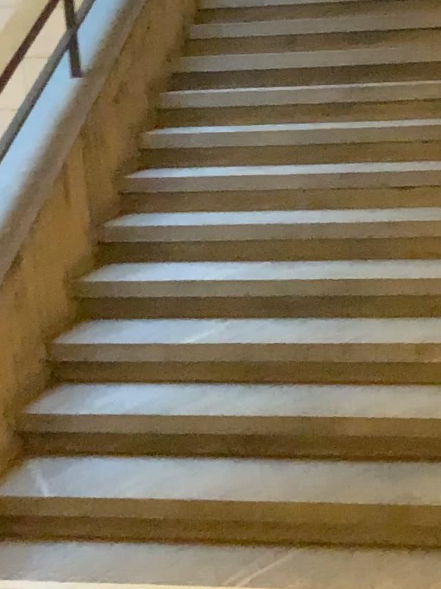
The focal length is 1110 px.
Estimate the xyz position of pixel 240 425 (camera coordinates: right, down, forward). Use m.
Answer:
(0.06, 0.42, 3.55)

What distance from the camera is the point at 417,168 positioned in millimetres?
4485

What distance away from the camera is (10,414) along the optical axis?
3654 millimetres

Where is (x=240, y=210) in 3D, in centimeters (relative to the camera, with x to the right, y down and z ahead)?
(8, -33, 447)

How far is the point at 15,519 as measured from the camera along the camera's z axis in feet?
11.1

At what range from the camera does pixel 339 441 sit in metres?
3.45

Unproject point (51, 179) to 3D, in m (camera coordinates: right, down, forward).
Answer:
(-0.61, -0.42, 4.15)

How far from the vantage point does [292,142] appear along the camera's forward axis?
478 centimetres

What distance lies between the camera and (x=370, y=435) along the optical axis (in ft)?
11.3

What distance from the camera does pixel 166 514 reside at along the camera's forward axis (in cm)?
328

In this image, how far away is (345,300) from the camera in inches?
157

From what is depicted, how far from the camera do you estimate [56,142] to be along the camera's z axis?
426cm
